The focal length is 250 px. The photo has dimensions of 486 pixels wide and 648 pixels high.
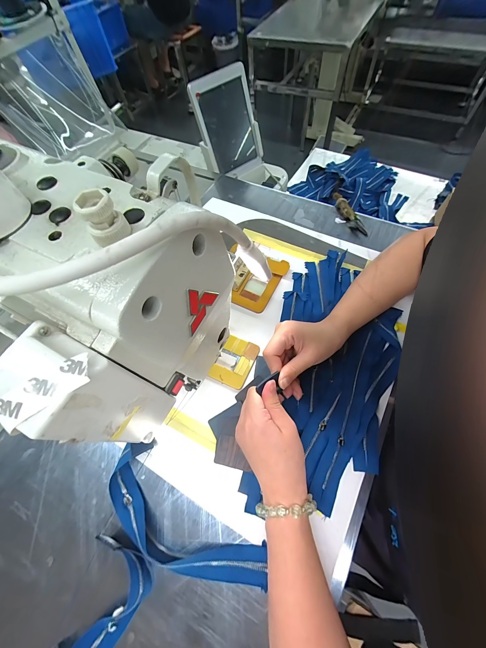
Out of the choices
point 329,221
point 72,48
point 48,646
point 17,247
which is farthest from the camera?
point 72,48

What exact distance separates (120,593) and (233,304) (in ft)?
1.235

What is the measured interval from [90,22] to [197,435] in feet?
5.318

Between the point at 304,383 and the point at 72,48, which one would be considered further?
the point at 72,48

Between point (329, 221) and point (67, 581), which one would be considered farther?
point (329, 221)

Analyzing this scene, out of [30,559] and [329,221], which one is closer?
[30,559]

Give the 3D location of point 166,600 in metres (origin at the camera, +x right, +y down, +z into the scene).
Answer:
(-0.080, 0.291, 0.266)

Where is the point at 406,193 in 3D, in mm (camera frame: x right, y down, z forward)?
(568, -455, 878)

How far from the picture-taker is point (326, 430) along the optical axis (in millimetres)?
314

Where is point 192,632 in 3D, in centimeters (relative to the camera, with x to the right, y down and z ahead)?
(-5.0, 30.8, 25.2)

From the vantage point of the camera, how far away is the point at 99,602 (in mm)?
273

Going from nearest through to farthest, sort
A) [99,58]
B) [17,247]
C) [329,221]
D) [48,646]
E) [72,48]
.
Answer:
[17,247] < [48,646] < [329,221] < [72,48] < [99,58]

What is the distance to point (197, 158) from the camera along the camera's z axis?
32.75 inches

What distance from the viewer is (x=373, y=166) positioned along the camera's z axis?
2.886ft

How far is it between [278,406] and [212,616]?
219 mm

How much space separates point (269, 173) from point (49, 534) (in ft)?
2.860

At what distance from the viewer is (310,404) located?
12.99 inches

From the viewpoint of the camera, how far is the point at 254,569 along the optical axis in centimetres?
27.0

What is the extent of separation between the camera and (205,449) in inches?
12.78

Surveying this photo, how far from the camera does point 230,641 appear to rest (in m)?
0.249

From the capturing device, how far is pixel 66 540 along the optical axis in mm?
296

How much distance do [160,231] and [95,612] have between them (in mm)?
400

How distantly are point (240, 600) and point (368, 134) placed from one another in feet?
8.873
